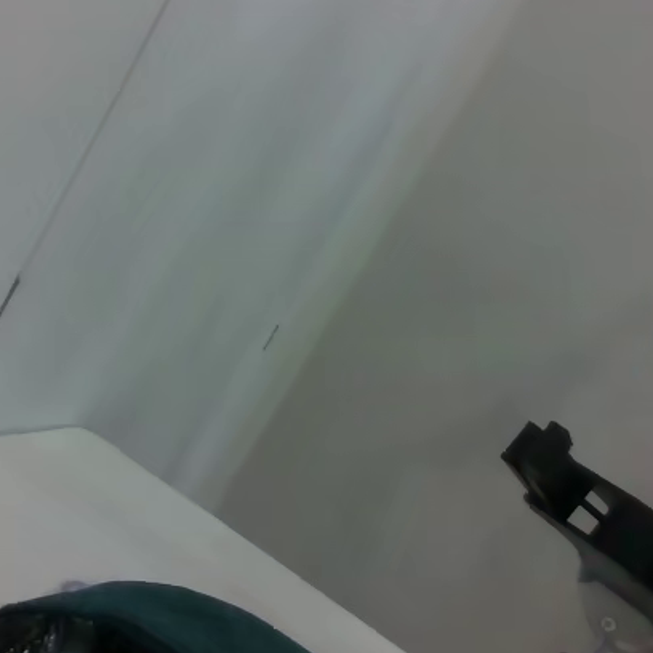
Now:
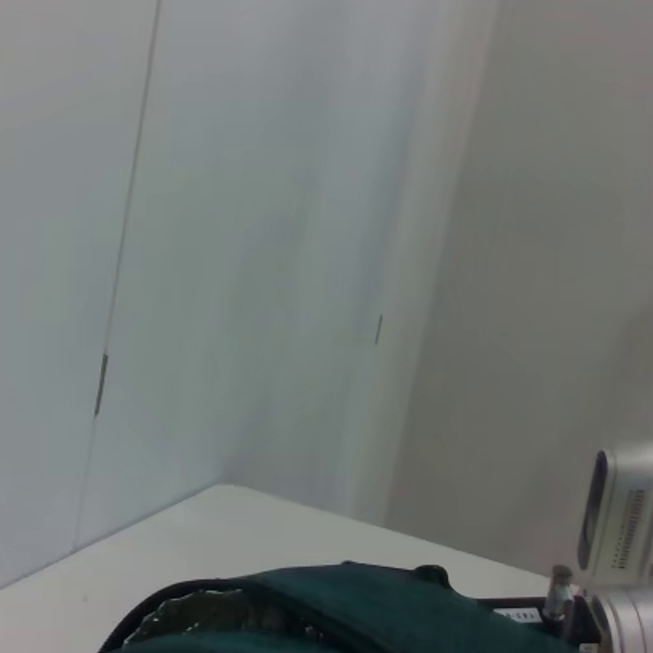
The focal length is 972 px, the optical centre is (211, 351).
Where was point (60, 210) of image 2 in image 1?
[24, 133]
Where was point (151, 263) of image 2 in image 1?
[89, 208]
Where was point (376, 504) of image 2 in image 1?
[212, 494]
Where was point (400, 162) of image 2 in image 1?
[341, 193]
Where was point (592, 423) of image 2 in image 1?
[425, 483]
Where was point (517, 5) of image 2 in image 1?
[493, 88]
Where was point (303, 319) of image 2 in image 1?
[206, 304]
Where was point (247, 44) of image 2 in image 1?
[243, 40]
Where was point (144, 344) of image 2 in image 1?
[57, 279]
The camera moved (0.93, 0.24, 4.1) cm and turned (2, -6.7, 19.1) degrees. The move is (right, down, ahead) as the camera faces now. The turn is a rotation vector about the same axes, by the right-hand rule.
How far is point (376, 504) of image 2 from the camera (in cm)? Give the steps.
Same point in image 1: (212, 494)
Lens distortion: small
Corrected for the turn = (212, 494) rotated by (-2, 6.7, -19.1) degrees = (378, 503)
Parallax in x = 378 − 376 = 2 px, too small to triangulate
Depth ≈ 155.9 cm
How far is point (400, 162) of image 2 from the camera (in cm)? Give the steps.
Same point in image 1: (341, 193)
Lens distortion: small
Corrected for the turn = (341, 193) rotated by (-2, 6.7, -19.1) degrees = (401, 171)
Parallax in y = 171 − 162 = 9 px, too small to triangulate
Depth ≈ 119.4 cm
